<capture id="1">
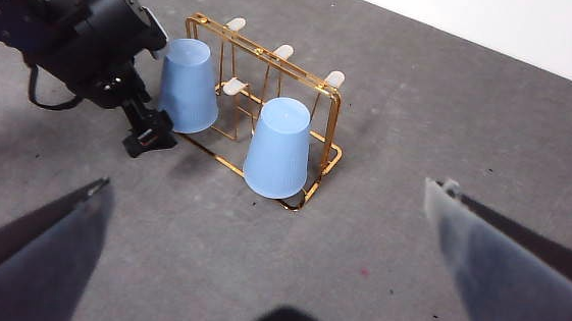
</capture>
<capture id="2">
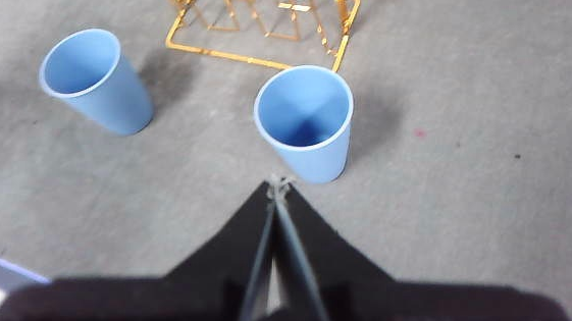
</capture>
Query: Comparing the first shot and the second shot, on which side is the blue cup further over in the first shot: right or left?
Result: Right.
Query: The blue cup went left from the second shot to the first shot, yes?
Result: No.
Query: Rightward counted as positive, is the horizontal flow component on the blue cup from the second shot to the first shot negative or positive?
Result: Positive.
